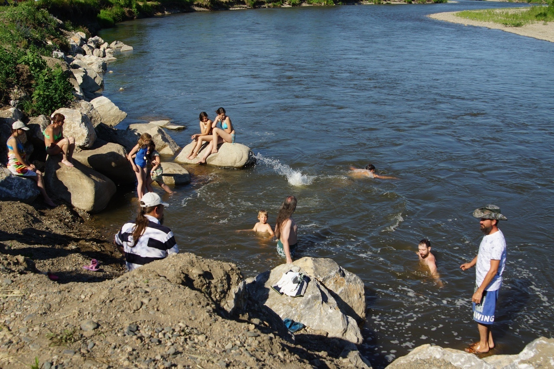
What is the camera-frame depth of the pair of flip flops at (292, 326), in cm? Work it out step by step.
Edges: (283, 320), (304, 327)
Physical size parallel to the image plane ≈ 29.8 cm
Size in pixels = √((304 - 283)² + (327 - 320)²) = 22 px
Focal length ≈ 460 px
Depth = focal length × physical size / size in pixels = 460 × 29.8 / 22 = 623.1 cm
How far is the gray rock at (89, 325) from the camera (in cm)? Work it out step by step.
Edges: (80, 327), (97, 324)
Physical size parallel to the image plane ≈ 16.8 cm
Size in pixels = √((97 - 80)² + (327 - 324)²) = 17 px
Depth = focal length × physical size / size in pixels = 460 × 16.8 / 17 = 454.6 cm
